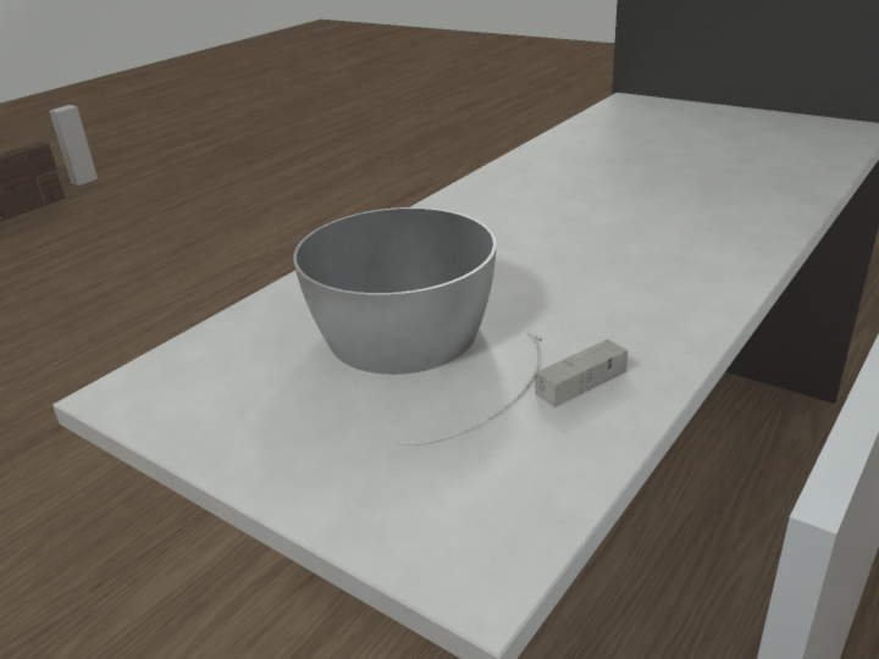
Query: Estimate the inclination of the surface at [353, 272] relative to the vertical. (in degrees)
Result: 15
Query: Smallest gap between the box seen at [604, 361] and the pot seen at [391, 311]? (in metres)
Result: 0.100
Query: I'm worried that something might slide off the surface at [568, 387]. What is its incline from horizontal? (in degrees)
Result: 89
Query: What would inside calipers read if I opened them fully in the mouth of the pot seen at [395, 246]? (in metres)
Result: 0.225
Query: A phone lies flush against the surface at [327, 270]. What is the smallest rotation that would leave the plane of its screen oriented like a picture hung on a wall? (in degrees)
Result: 12
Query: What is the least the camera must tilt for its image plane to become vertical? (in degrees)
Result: 31
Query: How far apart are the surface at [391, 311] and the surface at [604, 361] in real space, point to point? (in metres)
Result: 0.232
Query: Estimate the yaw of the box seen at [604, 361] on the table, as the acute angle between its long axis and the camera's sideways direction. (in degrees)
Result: 35
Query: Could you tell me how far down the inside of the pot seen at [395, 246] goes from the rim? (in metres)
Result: 0.107
